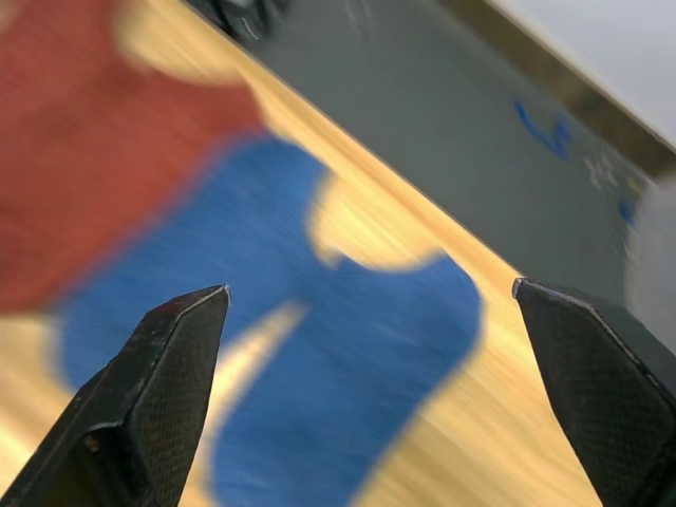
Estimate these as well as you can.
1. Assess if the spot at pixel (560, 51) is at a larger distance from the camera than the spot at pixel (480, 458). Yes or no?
yes
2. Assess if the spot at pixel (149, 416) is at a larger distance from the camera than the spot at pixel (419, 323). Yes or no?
no
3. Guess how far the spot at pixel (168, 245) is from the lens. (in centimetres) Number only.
23.4
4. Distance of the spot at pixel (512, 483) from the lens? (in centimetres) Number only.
22.9
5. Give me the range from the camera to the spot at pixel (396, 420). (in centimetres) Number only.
22.7
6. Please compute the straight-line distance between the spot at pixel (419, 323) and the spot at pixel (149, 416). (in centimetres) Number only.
19.0
